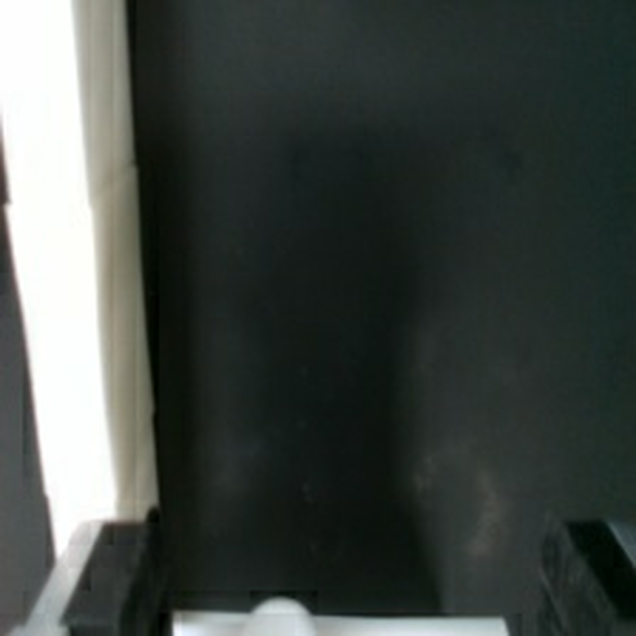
- quick check: the spot at (387, 276) or the spot at (529, 609) closer to cam?
- Weighing the spot at (387, 276) against the spot at (529, 609) for camera distance, the nearer is the spot at (387, 276).
- Does the spot at (254, 296) lie farther from the camera than the spot at (46, 293)? (yes/no)
- yes
- I want to know how far the spot at (569, 410) is from the camera.
- The camera sees the spot at (569, 410) at a depth of 16.1 centimeters.
- What is the depth value of the spot at (205, 455)?
- The image puts the spot at (205, 455) at a depth of 16.6 centimeters.
- How far back from the lens is the spot at (203, 271)?
- The image puts the spot at (203, 271) at a depth of 15.1 centimeters.
